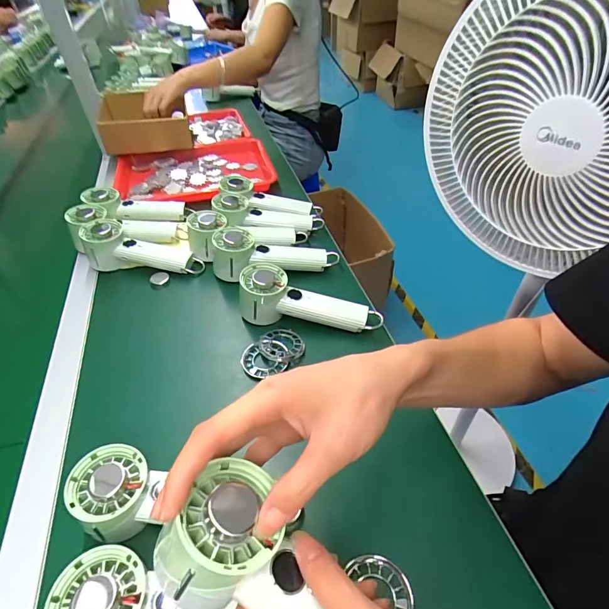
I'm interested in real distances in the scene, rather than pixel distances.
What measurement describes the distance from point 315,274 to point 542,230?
30.9 centimetres

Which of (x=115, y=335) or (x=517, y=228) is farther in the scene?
(x=115, y=335)

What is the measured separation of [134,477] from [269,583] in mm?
173

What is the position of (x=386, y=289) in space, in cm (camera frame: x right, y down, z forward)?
(27.2, -4.9, 126.9)

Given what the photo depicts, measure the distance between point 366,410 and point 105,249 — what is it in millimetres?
527

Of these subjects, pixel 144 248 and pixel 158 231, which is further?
pixel 158 231

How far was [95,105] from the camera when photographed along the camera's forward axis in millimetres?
903

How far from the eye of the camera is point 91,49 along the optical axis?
1.60 meters

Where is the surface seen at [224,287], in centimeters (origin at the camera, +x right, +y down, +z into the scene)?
(-12.4, -2.6, 59.4)

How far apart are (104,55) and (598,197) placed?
2.00m

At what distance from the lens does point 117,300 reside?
58.7 centimetres

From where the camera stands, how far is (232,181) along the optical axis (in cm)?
69.9

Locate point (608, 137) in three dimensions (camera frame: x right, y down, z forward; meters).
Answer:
(0.302, -0.166, 0.380)

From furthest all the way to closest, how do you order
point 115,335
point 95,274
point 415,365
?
point 95,274 > point 115,335 > point 415,365

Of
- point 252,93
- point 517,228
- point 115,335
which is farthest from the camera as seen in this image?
point 252,93

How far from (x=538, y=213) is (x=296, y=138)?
3.554 ft

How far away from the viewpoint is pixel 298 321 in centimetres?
51.4

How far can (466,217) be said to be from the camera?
55.1cm

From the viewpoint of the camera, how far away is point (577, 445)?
1107 millimetres

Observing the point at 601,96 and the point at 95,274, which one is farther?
the point at 95,274

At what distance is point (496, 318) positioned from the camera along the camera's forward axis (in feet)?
6.23

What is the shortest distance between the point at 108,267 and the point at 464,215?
1.817 feet

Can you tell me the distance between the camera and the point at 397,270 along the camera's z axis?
1.75 meters
